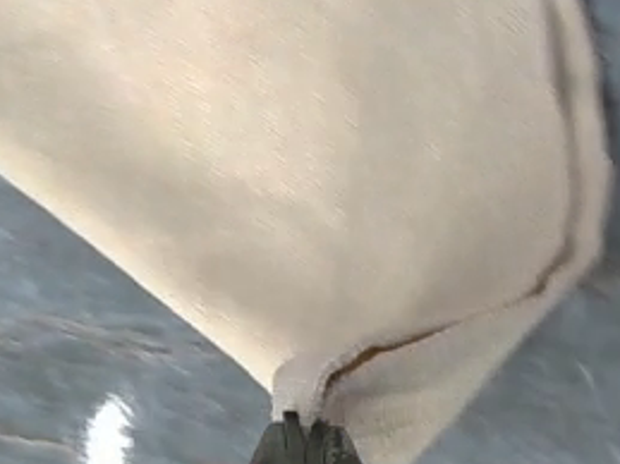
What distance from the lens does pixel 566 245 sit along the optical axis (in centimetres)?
18.7

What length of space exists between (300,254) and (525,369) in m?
0.056

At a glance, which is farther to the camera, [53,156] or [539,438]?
[53,156]

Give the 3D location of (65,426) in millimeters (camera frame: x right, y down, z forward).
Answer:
(-71, 57, 268)

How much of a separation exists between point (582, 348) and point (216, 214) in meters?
0.088

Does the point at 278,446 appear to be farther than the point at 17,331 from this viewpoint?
No

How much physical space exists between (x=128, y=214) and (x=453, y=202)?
8.1 centimetres

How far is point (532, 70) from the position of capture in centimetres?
17.9

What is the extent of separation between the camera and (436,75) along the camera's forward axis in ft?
0.618

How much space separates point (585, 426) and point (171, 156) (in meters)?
0.112

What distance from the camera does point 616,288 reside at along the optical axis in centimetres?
18.7

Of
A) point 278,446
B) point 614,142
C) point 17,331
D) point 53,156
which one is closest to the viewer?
point 278,446

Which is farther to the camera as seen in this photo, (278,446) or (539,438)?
(539,438)

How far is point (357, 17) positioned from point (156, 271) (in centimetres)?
8.0

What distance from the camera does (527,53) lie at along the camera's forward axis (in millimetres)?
179

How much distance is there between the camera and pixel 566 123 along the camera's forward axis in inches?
7.09

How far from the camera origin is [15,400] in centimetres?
27.4

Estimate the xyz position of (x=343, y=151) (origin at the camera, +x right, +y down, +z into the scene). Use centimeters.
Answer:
(0.7, -1.7, 20.2)

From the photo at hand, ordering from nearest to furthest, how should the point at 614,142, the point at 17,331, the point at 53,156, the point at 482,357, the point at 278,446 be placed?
1. the point at 278,446
2. the point at 614,142
3. the point at 482,357
4. the point at 53,156
5. the point at 17,331

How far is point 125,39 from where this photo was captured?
218 millimetres

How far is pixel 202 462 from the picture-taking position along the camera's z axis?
0.249 metres

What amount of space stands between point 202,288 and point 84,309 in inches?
1.67

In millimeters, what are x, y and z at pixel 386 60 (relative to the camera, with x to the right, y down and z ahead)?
(15, -34, 192)
